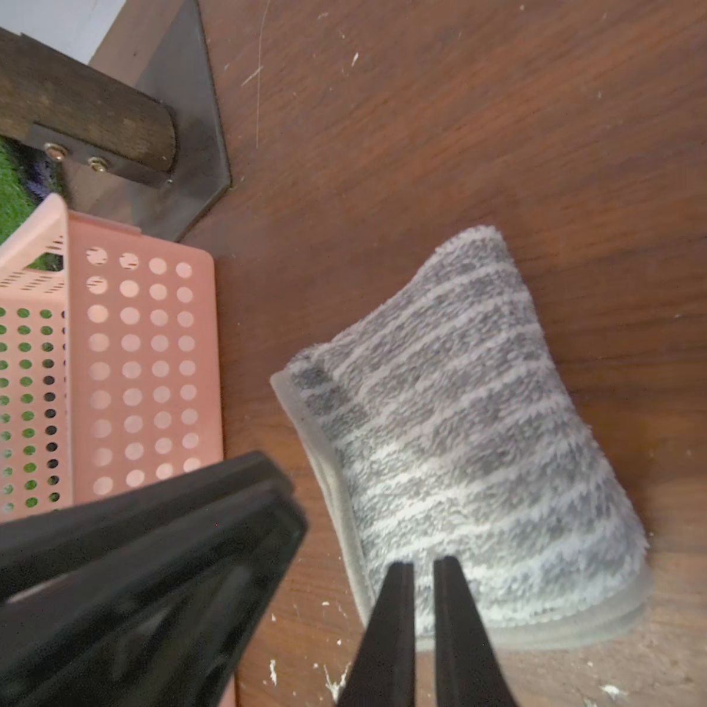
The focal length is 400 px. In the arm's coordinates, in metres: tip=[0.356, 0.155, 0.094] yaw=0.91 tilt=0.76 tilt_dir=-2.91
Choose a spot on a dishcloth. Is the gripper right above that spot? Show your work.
Dishcloth: pixel (471, 440)
Where the gripper would land: (481, 523)
Error right in the picture ≈ -0.003 m
Error up in the picture ≈ 0.024 m
Picture right, in the arm's axes = (cos(yaw), sin(yaw)) = (cos(0.91), sin(0.91)) = (0.614, 0.790)
Picture up, in the arm's axes = (-sin(yaw), cos(yaw)) = (-0.790, 0.614)
Move = error right * picture right + error up * picture up = -0.003 * (0.614, 0.790) + 0.024 * (-0.790, 0.614) = (-0.021, 0.012) m
Target = tip + move = (0.356, 0.155) + (-0.021, 0.012) = (0.335, 0.167) m
Length of the move = sqrt((-0.021)^2 + 0.012^2) = 0.024 m
Lined up (within 0.02 m)? 0.024 >= 0.02, so no
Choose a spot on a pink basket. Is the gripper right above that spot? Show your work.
Pink basket: pixel (135, 367)
Where the gripper would land: (481, 523)
Error right in the picture ≈ -0.207 m
Error up in the picture ≈ 0.039 m
Picture right, in the arm's axes = (cos(yaw), sin(yaw)) = (cos(0.91), sin(0.91)) = (0.614, 0.790)
Picture up, in the arm's axes = (-sin(yaw), cos(yaw)) = (-0.790, 0.614)
Move = error right * picture right + error up * picture up = -0.207 * (0.614, 0.790) + 0.039 * (-0.790, 0.614) = (-0.158, -0.140) m
Target = tip + move = (0.356, 0.155) + (-0.158, -0.140) = (0.198, 0.015) m
Length of the move = sqrt((-0.158)^2 + (-0.140)^2) = 0.211 m
Lined up (within 0.02 m)? 0.211 >= 0.02, so no
